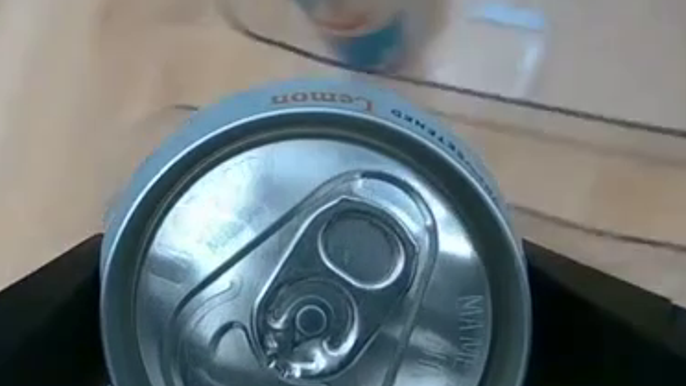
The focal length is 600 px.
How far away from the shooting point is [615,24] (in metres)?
0.34

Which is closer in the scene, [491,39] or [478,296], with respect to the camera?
[478,296]

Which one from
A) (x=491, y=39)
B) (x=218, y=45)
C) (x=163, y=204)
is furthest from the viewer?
(x=218, y=45)

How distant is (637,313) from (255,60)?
1.075 feet

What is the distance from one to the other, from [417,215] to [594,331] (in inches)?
1.05

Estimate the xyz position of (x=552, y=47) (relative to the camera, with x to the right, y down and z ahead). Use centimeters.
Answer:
(11.2, -8.0, 34.0)

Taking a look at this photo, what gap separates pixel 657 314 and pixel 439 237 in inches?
1.08

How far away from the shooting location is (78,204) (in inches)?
15.46

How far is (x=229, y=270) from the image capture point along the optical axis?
85mm

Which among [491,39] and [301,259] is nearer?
[301,259]

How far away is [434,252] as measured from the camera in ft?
0.29

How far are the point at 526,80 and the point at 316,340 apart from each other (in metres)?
0.29

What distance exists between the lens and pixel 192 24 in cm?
39.0

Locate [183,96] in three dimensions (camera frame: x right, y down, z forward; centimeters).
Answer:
(-10.6, -6.4, 38.5)

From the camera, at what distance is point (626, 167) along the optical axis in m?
0.33

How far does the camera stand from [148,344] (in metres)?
0.08

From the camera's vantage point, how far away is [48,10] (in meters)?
0.42

